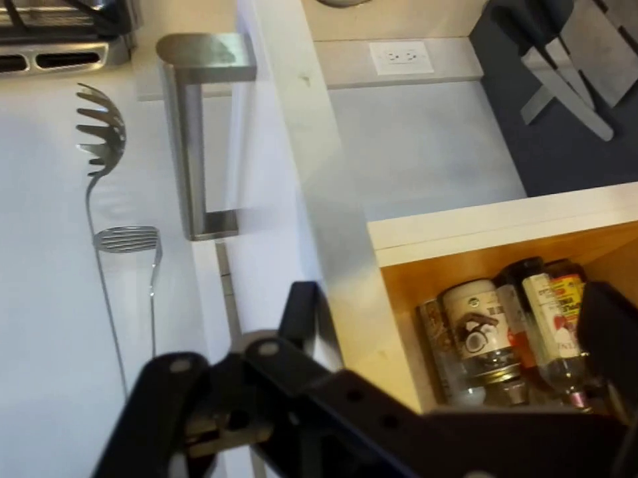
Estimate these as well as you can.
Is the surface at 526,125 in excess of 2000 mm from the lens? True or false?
False
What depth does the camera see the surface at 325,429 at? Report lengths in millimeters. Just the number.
91
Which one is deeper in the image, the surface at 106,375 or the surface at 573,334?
surface at 106,375
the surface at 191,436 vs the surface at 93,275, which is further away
surface at 93,275
